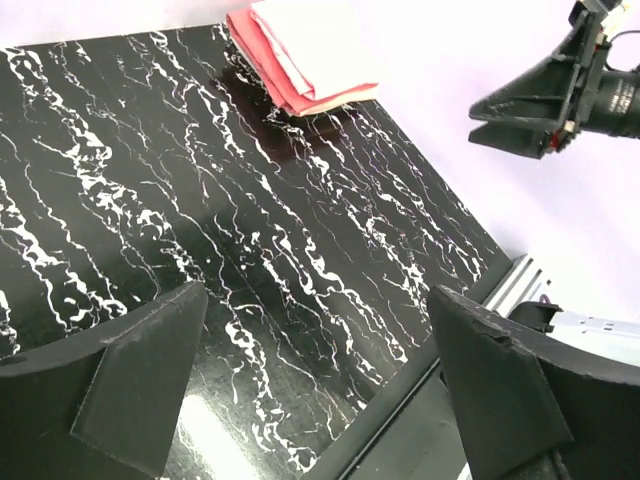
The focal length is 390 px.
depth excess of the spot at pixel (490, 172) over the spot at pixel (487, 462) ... 72.9 centimetres
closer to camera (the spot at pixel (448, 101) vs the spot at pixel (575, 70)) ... The spot at pixel (575, 70)
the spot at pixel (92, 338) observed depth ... 8.9 centimetres
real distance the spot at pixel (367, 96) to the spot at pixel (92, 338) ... 79.2 centimetres
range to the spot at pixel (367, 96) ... 79.7 centimetres
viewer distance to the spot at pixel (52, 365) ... 6.9 centimetres
